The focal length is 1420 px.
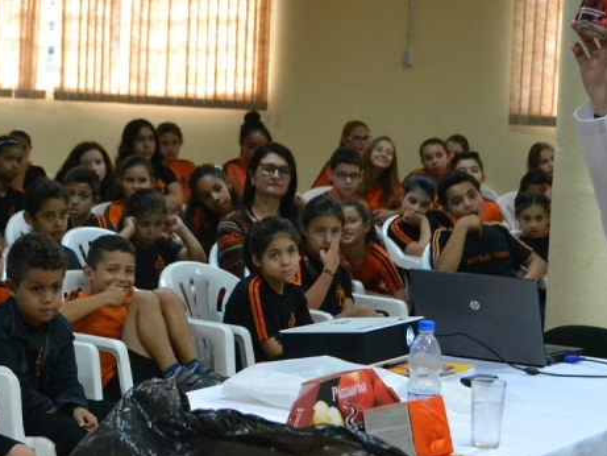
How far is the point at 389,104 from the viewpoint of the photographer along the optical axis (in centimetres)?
1061

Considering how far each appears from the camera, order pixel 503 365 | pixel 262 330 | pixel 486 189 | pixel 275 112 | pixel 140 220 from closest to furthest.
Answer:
pixel 503 365 < pixel 262 330 < pixel 140 220 < pixel 486 189 < pixel 275 112

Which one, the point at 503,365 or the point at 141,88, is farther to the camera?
the point at 141,88

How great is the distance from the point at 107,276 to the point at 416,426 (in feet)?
9.14

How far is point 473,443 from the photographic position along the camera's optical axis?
2.82 meters

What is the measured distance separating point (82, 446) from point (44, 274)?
2.31 metres

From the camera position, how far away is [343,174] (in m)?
7.43

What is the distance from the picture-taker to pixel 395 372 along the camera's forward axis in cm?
359

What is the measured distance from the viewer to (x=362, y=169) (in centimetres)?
899

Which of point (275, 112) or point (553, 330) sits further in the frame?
point (275, 112)

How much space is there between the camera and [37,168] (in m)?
8.76

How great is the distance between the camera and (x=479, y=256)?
6.46m

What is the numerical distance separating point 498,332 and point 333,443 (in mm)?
2147

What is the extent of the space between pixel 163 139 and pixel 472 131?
2474mm

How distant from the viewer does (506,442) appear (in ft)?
9.43

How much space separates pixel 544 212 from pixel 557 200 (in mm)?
1657

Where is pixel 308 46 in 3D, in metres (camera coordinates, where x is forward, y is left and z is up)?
(10.82, -0.04, 1.36)

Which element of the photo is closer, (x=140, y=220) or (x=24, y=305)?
(x=24, y=305)

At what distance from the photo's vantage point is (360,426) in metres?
2.13

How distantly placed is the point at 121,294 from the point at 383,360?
1.27m

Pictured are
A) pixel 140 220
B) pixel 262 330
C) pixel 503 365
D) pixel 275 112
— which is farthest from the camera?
pixel 275 112

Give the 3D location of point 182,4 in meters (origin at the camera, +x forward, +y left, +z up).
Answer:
(11.05, 0.94, 1.72)

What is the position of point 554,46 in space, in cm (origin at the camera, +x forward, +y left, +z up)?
(1011, -176, 126)
